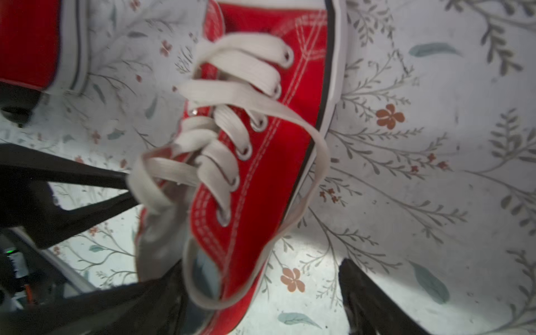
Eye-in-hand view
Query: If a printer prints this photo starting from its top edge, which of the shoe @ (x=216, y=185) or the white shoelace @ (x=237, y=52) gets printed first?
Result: The white shoelace.
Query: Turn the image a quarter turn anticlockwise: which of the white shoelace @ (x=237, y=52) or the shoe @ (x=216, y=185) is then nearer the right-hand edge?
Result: The shoe.
